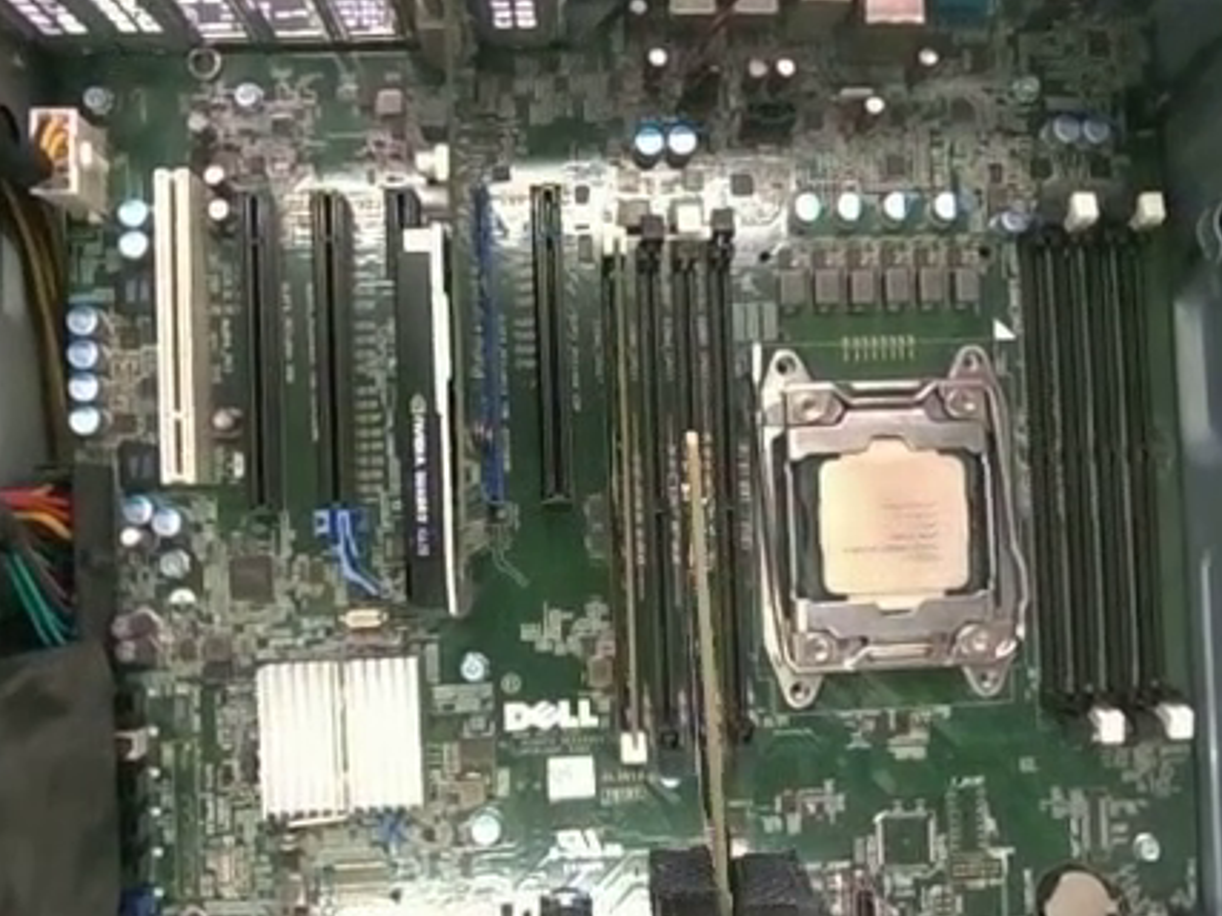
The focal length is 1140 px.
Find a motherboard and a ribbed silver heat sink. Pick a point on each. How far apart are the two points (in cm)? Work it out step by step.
Motherboard: at (576, 714), depth ≈ 32.4 cm
Ribbed silver heat sink: at (339, 737), depth ≈ 30.9 cm
Gap across the image ≈ 6.4 cm
Depth gap = 32.4 − 30.9 = 1.5 cm
Distance = √(gap across the image² + depth gap²) = √(6.4² + 1.5²) = 6.6 cm
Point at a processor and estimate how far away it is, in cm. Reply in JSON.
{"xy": [894, 522], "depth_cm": 32.5}
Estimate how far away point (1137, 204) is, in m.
0.325
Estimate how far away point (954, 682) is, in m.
0.332
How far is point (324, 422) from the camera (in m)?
0.317
